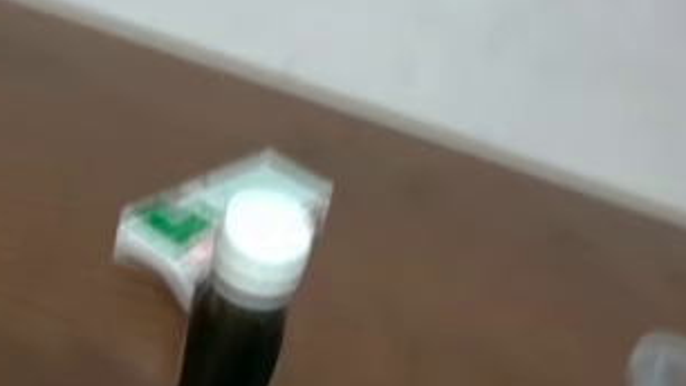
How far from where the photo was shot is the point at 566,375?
15.68 inches

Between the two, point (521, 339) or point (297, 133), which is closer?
point (521, 339)

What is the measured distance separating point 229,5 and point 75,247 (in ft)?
0.951

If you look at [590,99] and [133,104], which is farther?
[590,99]

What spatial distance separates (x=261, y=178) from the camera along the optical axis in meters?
0.413

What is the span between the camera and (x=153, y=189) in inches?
16.77

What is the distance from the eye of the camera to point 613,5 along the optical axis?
1.835ft

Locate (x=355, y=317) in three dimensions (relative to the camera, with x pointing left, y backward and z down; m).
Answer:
(-0.006, -0.384, 0.067)

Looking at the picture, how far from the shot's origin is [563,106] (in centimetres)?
59.8

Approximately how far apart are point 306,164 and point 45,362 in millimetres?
254

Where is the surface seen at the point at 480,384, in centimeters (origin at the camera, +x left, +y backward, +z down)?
(-7.0, -36.9, 9.9)

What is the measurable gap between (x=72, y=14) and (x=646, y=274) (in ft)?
1.599

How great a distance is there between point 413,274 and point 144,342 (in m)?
0.176

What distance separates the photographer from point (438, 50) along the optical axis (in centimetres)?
58.8

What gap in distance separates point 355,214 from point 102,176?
15.9 cm

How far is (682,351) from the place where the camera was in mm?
261

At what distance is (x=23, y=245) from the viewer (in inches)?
13.72

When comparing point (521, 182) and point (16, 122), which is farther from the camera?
point (521, 182)

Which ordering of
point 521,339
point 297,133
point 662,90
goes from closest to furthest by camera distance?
point 521,339 → point 297,133 → point 662,90

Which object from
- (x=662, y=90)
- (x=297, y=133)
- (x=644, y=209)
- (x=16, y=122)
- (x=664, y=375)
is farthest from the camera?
(x=644, y=209)

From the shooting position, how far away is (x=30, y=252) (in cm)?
34.7

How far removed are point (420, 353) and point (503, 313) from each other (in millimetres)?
78

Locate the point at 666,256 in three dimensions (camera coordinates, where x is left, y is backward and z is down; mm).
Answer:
(-247, -567, 50)
